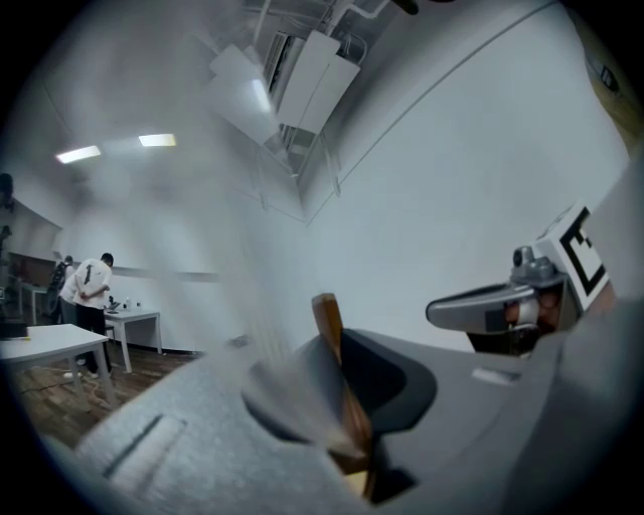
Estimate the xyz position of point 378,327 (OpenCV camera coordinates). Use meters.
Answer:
(0.312, 0.451, 0.860)

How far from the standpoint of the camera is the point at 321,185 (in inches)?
70.77

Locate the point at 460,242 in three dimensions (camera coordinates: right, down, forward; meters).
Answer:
(0.521, -0.046, 0.489)

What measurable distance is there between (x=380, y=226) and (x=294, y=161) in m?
2.057

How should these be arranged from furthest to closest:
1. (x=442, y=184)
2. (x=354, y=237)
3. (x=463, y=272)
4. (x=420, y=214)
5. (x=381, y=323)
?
(x=354, y=237) → (x=381, y=323) → (x=420, y=214) → (x=442, y=184) → (x=463, y=272)

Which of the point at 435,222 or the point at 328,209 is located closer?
the point at 435,222

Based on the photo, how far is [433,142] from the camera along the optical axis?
0.561 metres

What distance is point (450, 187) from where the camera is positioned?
0.518 meters

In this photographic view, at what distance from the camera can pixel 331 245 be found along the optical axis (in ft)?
4.920

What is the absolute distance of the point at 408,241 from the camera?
72.6cm

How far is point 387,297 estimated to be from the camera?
825 mm

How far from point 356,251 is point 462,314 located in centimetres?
102.6

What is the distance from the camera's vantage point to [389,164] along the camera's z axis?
2.746 feet

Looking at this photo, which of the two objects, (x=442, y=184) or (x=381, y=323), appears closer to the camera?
(x=442, y=184)

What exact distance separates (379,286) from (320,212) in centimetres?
121.6

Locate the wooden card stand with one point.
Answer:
(329, 327)

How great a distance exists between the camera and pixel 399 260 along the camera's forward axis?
0.767 m

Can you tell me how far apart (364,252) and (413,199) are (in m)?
0.474
